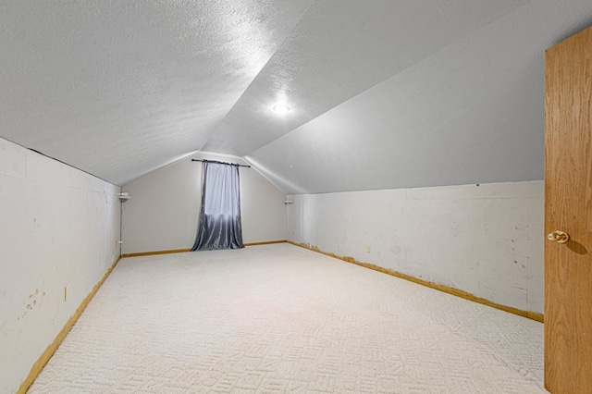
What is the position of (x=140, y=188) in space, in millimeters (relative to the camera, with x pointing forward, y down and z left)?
(4637, -161, 2863)

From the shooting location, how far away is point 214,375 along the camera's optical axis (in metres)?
1.41

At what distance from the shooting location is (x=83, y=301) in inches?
86.5

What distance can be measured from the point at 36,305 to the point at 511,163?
3371mm

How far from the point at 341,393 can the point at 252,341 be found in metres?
0.70

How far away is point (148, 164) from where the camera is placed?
3.45m

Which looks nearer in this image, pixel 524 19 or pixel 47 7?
pixel 47 7

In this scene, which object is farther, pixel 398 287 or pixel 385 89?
pixel 398 287

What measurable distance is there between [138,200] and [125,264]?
3.97ft

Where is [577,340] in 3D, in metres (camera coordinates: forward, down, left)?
(1.15, 0.65, -1.28)

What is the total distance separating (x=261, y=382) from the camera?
53.1 inches

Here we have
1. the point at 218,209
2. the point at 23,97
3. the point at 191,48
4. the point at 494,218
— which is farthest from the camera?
the point at 218,209

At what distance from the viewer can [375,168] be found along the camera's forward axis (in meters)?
3.14

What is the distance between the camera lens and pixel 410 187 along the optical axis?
317 centimetres

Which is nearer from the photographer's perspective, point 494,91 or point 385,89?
point 494,91

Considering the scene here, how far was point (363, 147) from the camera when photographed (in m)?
2.86

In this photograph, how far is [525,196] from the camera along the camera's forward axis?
2.16 m

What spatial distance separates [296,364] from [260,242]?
174 inches

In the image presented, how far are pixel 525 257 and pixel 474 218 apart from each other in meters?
0.51

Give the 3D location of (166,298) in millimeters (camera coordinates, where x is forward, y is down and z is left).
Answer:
(2533, 1017, 1295)

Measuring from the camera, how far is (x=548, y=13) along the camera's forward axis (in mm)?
1171

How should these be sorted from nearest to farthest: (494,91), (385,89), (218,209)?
(494,91) < (385,89) < (218,209)

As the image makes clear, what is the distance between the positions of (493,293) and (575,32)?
82.2 inches
